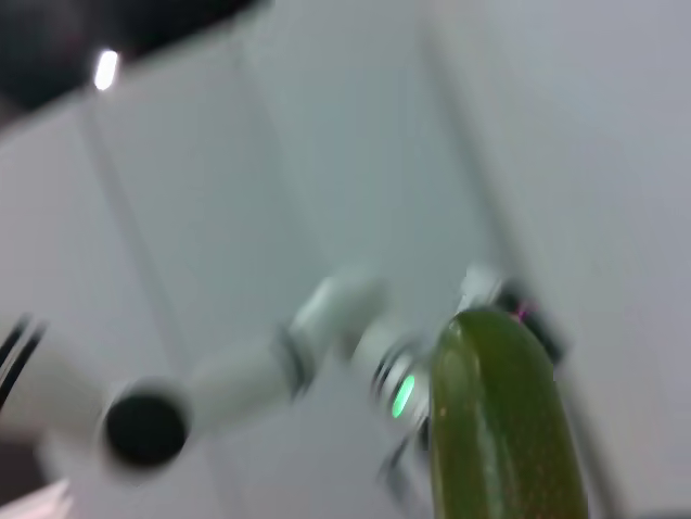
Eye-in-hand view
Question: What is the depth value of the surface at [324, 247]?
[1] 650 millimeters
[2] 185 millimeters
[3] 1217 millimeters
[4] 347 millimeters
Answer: [3] 1217 millimeters

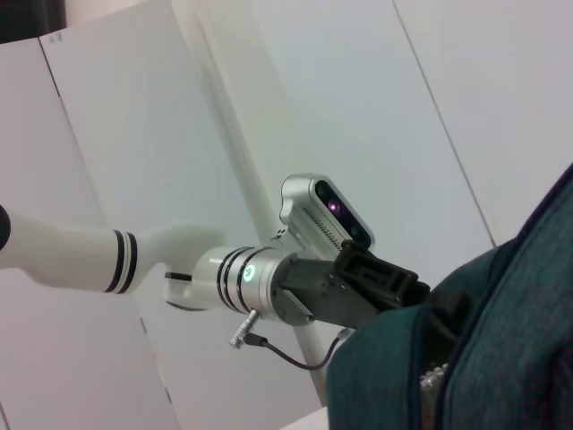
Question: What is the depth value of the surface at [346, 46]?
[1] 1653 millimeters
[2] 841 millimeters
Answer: [2] 841 millimeters

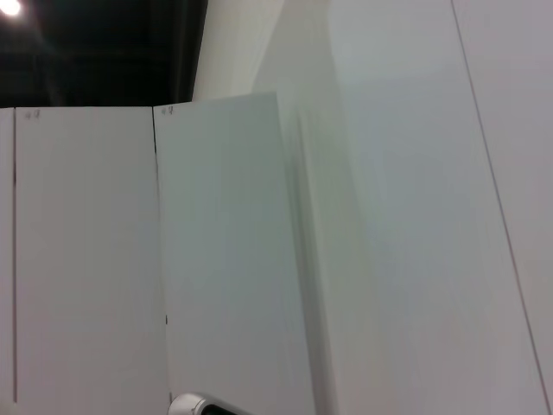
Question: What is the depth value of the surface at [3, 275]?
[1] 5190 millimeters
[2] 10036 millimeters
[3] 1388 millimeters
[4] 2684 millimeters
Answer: [3] 1388 millimeters

